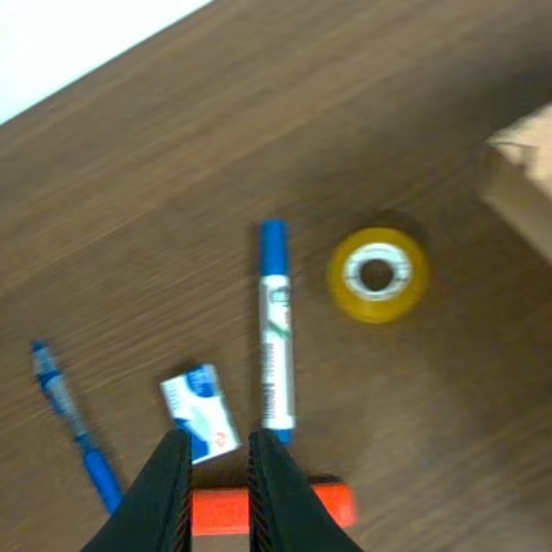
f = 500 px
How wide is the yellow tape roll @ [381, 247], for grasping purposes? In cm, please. About 5.9 centimeters, judging by the image.
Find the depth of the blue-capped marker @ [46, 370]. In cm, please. Close to 34.2 centimeters.
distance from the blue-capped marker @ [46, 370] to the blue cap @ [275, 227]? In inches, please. About 7.2 inches.
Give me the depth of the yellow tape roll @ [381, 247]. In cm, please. Maybe 30.0 centimeters.
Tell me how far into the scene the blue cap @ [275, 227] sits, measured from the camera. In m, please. 0.326 meters from the camera.
